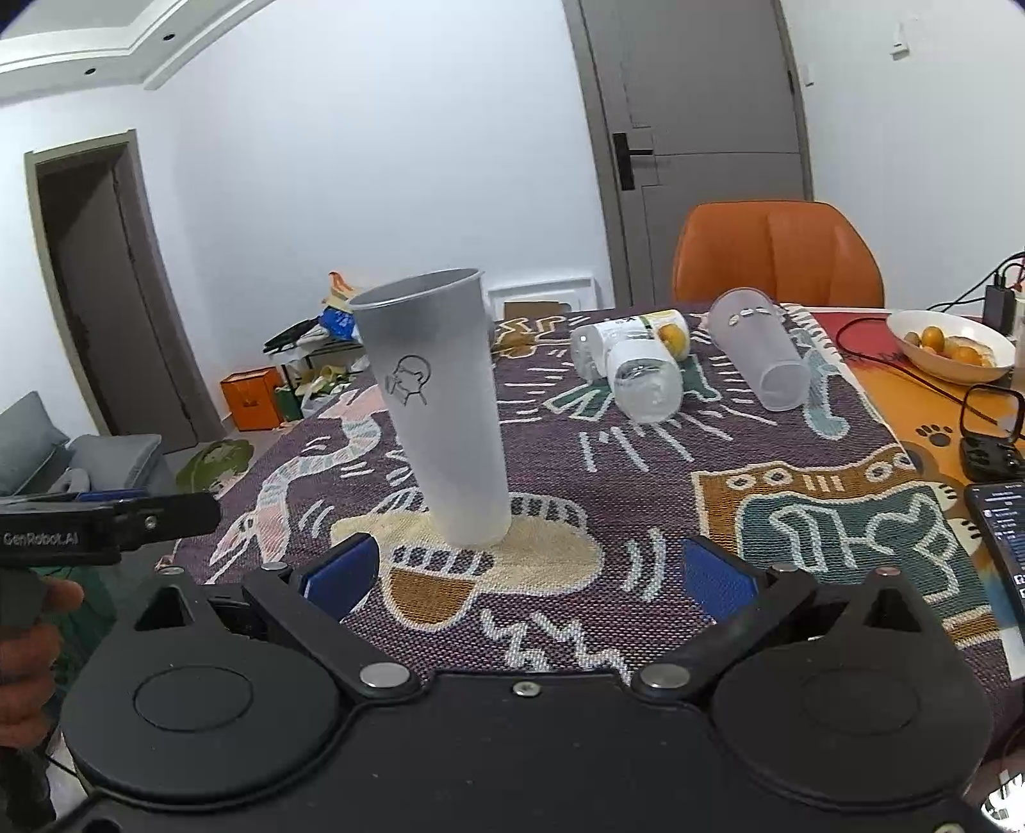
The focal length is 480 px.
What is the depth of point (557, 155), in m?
1.687
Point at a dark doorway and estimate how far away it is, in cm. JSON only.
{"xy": [136, 368], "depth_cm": 231.0}
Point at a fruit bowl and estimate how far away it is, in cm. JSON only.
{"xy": [905, 322], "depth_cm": 48.4}
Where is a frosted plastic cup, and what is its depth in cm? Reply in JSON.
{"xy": [425, 325], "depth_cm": 24.7}
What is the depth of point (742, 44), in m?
1.278
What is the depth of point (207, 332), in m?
2.374
